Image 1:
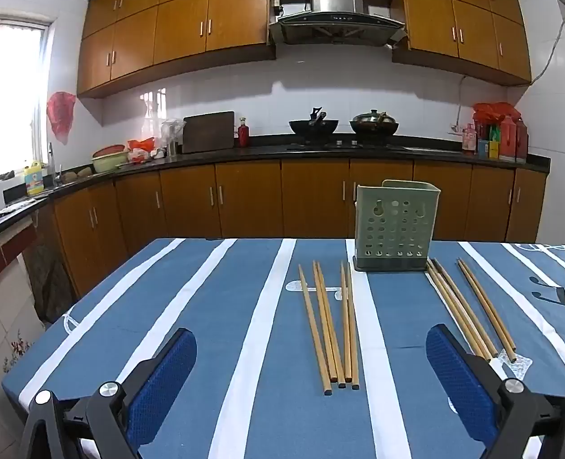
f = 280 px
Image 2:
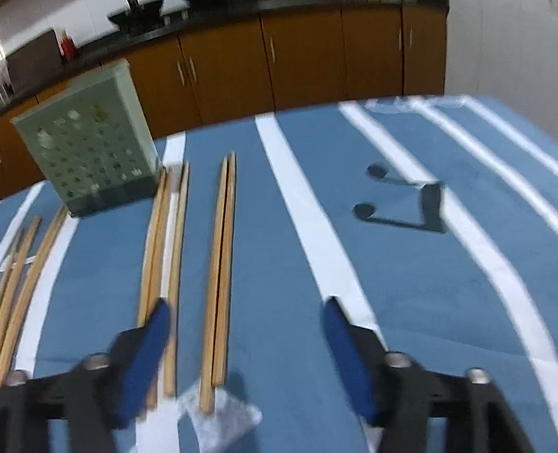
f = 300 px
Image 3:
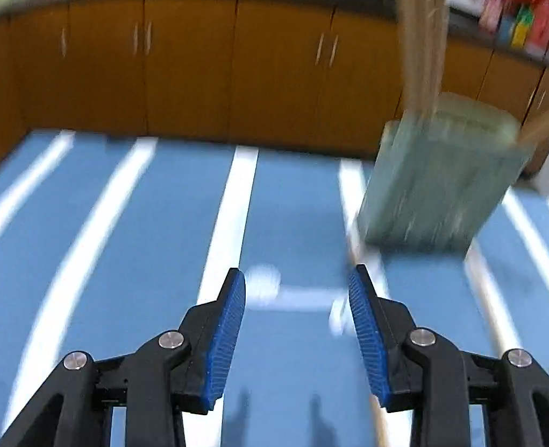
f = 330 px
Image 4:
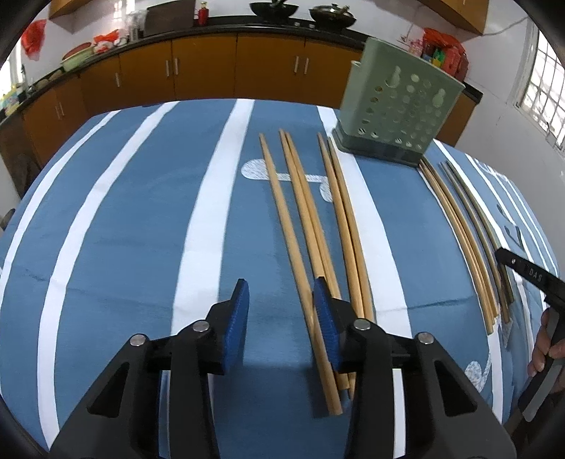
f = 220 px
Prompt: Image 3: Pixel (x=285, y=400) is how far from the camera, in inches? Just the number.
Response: 8.1

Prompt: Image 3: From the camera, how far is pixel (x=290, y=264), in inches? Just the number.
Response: 11.7

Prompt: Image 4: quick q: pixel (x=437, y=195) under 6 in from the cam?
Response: No.

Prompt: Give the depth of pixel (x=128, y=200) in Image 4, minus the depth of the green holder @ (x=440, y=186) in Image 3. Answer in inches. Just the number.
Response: -3.7

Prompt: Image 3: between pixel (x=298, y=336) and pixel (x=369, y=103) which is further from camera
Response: pixel (x=369, y=103)

